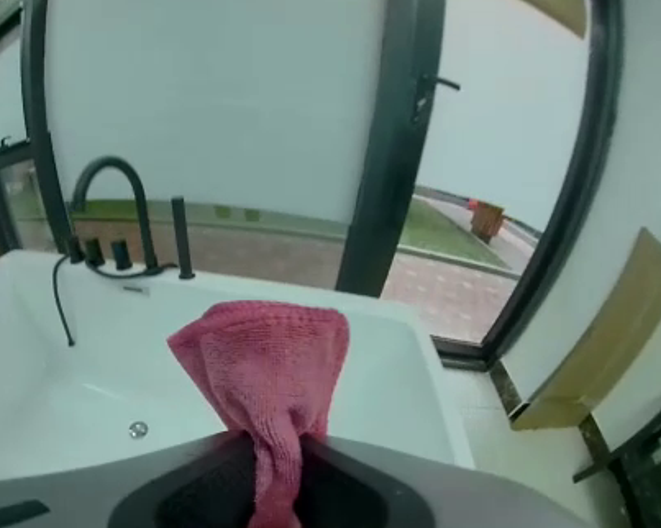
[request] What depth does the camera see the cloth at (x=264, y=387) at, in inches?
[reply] 3.3 inches
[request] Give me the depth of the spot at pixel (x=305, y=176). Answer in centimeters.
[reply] 85.9 centimeters
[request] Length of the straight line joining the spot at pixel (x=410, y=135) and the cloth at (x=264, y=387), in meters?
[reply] 0.868 meters
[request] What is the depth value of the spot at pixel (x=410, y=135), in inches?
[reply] 30.2 inches
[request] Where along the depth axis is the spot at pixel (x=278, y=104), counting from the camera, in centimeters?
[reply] 75.8 centimeters
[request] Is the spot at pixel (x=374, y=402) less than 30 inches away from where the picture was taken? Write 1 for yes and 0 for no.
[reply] 1
